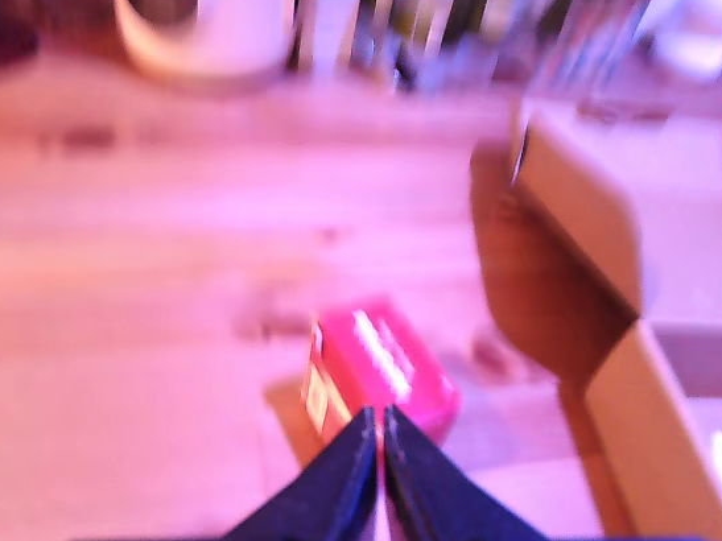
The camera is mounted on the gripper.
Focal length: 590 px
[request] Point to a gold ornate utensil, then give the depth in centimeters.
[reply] not visible
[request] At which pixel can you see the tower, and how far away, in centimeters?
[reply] can't see any tower
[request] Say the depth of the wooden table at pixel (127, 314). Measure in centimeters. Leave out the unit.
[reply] 34.2
